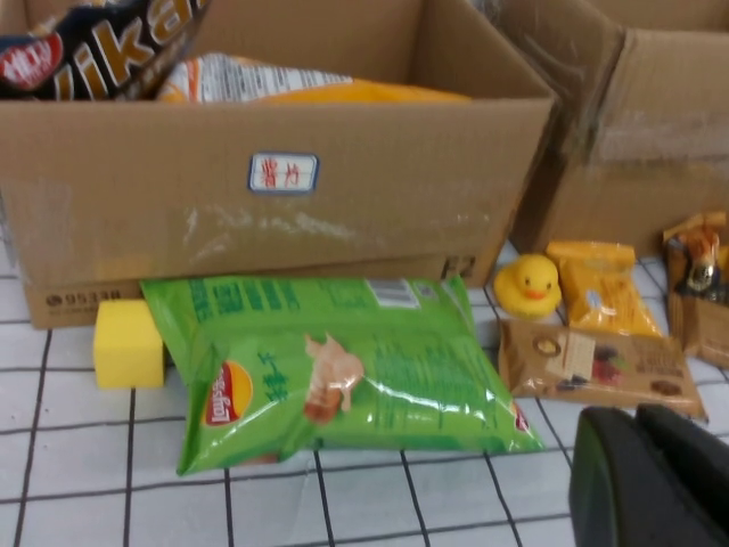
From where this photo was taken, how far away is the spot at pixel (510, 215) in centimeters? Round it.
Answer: 46
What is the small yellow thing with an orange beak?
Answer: A toy duck
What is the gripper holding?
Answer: Nothing visible
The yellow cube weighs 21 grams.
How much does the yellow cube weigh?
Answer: 21 grams
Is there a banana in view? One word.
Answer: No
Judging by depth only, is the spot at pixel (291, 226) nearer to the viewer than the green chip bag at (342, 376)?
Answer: Nope
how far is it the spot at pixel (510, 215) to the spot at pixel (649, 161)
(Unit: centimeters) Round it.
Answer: 11
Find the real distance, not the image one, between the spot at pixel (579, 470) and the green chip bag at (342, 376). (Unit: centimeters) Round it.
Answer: 24
